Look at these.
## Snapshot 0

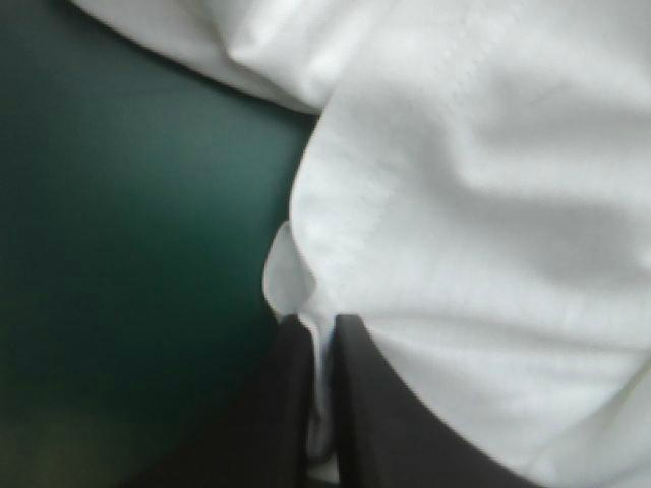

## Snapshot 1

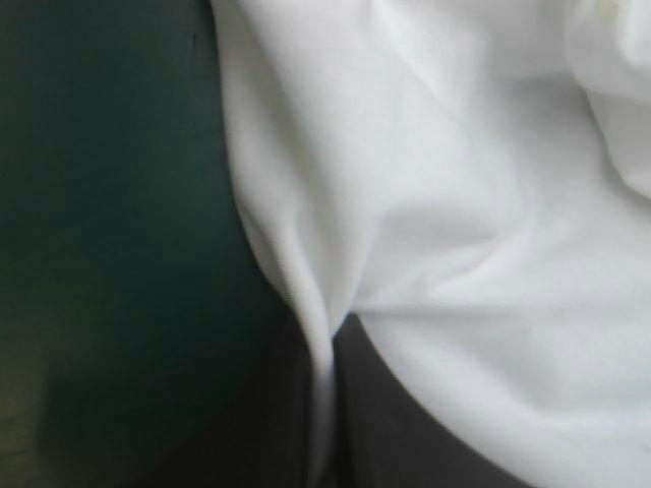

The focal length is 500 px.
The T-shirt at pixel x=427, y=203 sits twelve centimetres from the camera.
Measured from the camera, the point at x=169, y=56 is twelve centimetres away.
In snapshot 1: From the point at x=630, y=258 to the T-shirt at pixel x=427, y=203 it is six centimetres.
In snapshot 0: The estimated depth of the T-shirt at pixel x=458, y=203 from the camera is thirteen centimetres.
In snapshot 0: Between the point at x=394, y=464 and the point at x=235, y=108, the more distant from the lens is the point at x=235, y=108.
